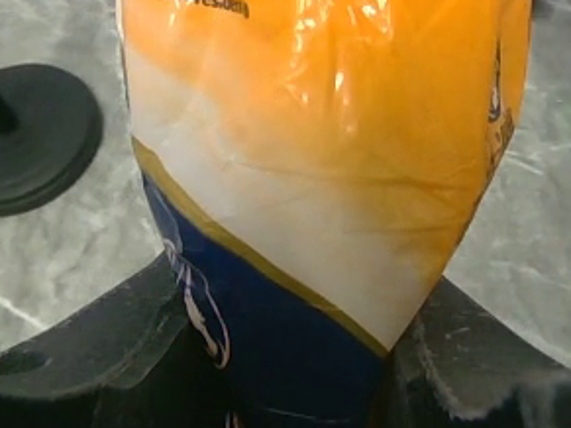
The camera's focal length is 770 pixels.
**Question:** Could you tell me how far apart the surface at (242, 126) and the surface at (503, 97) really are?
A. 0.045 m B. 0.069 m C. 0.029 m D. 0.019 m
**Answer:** C

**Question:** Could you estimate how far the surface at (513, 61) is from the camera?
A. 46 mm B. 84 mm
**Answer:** B

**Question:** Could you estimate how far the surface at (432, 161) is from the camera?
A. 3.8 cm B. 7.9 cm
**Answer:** B

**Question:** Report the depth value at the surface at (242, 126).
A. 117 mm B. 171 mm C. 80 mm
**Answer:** C

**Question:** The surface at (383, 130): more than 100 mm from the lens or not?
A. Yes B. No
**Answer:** B

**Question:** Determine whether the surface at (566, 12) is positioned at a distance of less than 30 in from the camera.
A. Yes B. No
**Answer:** A

